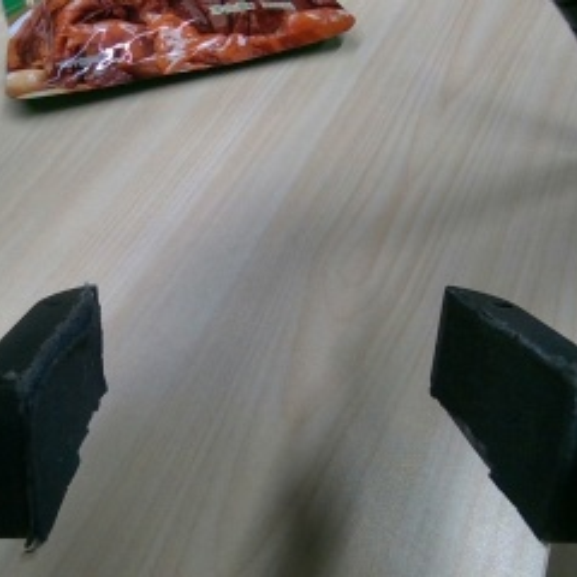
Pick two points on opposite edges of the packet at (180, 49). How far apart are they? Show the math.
Actual size ~ 13.5 cm
Endpoints: (8, 49), (292, 49)
Size in pixels = 292 - 8 = 284 px
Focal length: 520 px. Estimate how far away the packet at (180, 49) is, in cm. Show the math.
Distance from the camera = focal length * actual size / size in pixels = 520 * 13.5 / 284 = 24.7 cm
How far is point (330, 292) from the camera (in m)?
0.170
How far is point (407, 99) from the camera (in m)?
0.220
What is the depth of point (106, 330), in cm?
16.6
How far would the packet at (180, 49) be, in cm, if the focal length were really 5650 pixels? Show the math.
Distance from the camera = focal length * actual size / size in pixels = 5650 * 13.5 / 284 = 268.6 cm
